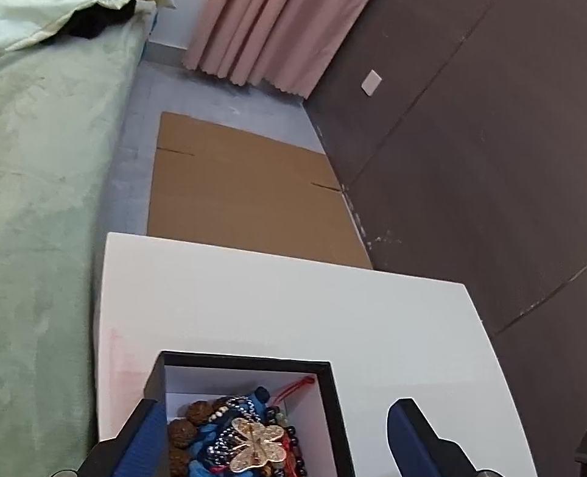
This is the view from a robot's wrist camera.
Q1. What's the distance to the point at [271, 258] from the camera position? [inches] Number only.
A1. 13.4

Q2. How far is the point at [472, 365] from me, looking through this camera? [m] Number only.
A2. 0.380

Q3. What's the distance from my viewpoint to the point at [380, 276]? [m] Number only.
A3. 0.403

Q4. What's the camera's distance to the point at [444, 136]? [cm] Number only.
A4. 100.5

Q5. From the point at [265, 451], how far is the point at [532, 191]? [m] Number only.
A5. 0.829

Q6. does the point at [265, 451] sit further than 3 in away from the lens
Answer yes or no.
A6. Yes.

